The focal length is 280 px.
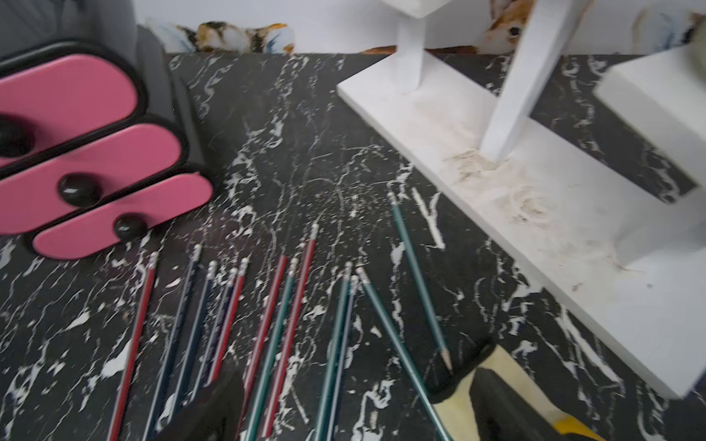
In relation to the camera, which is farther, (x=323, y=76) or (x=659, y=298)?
(x=323, y=76)

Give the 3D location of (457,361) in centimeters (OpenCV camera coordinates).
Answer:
(9.1, 11.5, 23.7)

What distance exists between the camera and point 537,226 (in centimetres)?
27.4

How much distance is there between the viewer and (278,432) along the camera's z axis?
226 millimetres

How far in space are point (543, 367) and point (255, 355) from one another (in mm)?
251

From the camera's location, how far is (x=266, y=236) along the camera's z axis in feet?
1.053

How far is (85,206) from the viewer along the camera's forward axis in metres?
0.260

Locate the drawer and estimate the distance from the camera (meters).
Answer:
(84, 152), 0.248 meters

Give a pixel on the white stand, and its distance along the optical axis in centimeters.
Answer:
[530,216], 28.0 centimeters

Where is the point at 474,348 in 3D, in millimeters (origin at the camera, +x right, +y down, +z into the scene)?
(108, 106, 240)

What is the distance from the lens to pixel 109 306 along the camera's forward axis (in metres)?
0.300

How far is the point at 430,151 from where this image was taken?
33.7 cm

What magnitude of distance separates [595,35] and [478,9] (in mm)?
175

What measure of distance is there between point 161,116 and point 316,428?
0.294 metres

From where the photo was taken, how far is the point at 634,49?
1.345 ft

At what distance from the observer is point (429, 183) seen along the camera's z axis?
333 millimetres

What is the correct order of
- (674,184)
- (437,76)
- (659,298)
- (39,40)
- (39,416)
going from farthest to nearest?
1. (437,76)
2. (674,184)
3. (39,416)
4. (659,298)
5. (39,40)

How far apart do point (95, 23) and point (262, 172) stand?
0.189 m

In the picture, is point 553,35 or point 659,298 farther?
point 659,298
